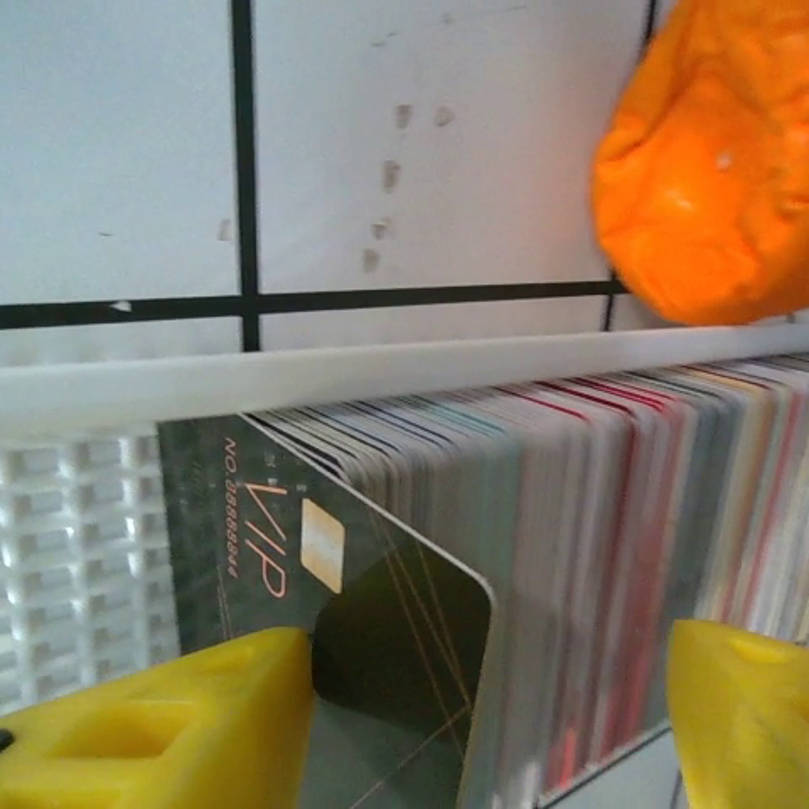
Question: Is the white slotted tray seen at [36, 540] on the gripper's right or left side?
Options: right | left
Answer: left

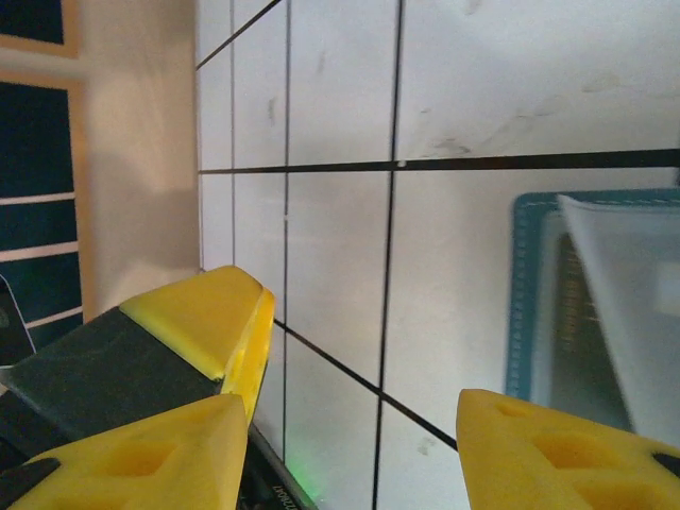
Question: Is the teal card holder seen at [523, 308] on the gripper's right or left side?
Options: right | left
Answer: right

